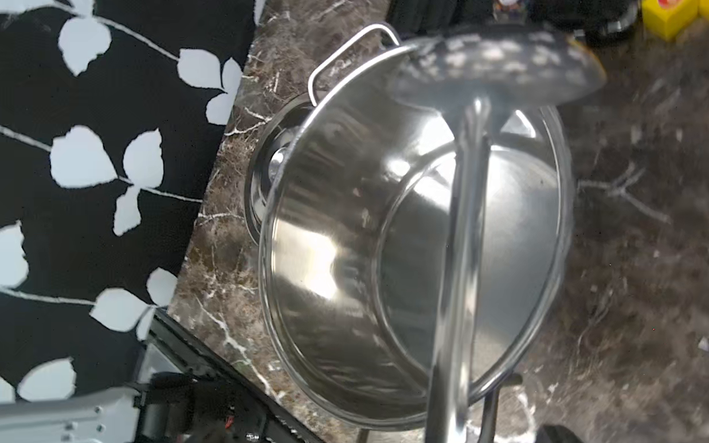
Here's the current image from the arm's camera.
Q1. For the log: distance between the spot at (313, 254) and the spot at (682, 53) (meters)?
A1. My estimate is 0.369 m.

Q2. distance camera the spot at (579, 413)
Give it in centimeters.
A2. 31.0 cm from the camera.

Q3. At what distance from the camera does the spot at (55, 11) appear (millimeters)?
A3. Estimated at 622 mm.

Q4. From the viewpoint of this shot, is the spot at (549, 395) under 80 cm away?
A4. yes

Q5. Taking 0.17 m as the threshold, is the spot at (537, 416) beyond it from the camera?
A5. yes

